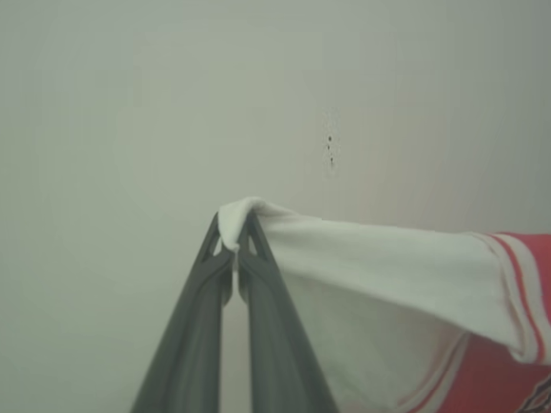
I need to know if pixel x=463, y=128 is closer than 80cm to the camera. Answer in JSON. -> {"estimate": true}
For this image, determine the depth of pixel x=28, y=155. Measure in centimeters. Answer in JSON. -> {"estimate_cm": 29.5}
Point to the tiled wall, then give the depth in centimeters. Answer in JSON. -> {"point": null, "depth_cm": null}
